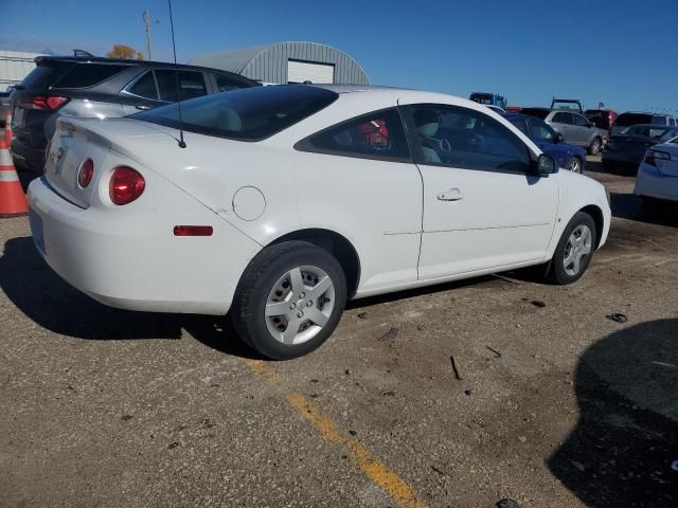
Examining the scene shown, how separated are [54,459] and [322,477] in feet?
3.58

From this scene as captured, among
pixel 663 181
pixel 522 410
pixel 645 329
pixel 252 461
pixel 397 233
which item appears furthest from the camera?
pixel 663 181

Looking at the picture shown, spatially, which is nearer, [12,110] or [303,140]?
[303,140]

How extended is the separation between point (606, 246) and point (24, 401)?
6345 mm

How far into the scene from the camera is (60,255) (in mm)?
2789

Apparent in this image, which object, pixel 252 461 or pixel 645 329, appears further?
pixel 645 329

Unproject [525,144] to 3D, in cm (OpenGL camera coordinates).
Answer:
(141, 83, -421)

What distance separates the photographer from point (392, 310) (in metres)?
4.06

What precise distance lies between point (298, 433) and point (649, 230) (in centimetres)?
723

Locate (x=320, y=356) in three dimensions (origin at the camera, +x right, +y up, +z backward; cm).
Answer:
(-11, -60, -329)

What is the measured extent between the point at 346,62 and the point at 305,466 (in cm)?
4354

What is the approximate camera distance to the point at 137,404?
267 centimetres

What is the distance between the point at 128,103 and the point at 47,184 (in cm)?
348

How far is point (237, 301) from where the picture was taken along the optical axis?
2889 millimetres

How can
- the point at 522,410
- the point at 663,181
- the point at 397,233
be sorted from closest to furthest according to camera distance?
the point at 522,410
the point at 397,233
the point at 663,181

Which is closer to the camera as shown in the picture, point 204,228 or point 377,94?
point 204,228

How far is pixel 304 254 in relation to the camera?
298 cm

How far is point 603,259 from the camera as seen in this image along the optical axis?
609 centimetres

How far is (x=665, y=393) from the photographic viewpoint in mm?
3113

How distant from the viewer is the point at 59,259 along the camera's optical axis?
2811 mm

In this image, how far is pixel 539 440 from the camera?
8.52 feet

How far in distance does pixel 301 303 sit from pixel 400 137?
1224 mm

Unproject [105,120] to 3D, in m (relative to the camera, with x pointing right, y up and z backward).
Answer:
(-1.35, 0.78, -3.22)
